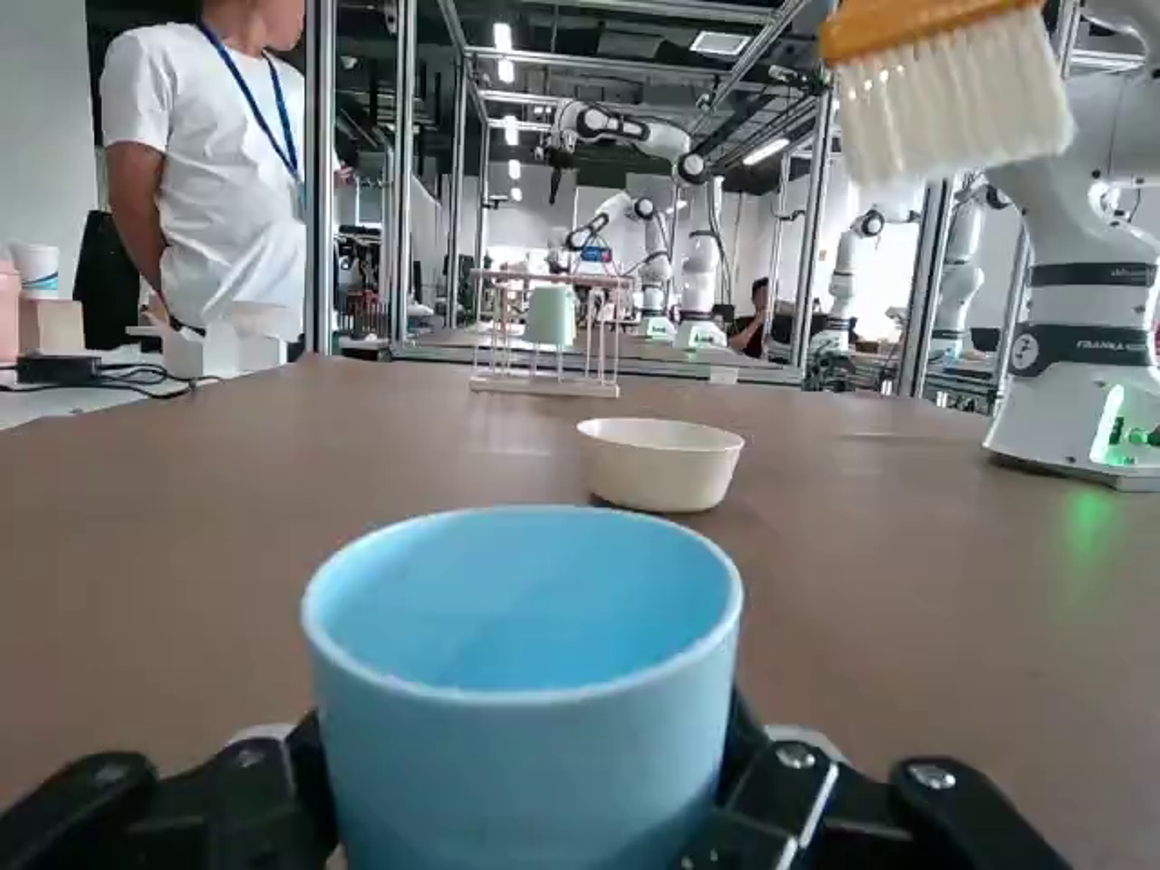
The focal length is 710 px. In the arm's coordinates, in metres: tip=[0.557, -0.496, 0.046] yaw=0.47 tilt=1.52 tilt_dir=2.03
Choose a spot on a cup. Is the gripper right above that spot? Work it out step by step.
Cup: pixel (526, 671)
Going straight down, the gripper lands at: (545, 672)
Gap right in the image ≈ -0.005 m
Gap up in the image ≈ -0.007 m
Image right, in the arm's axes = (cos(yaw), sin(yaw)) = (cos(0.47), sin(0.47)) = (0.892, 0.453)
Image up, in the arm's axes = (-sin(yaw), cos(yaw)) = (-0.453, 0.892)
Move = gap right × image right + gap up × image up = -0.005 × (0.892, 0.453) + (-0.007) × (-0.453, 0.892) = (-0.001, -0.009) m
Target = tip + move = (0.557, -0.496) + (-0.001, -0.009) = (0.556, -0.505) m
Length of the move = √((-0.001)² + (-0.009)²) = 0.009 m
Lined up (within 0.02 m)? 0.009 < 0.02, so yes
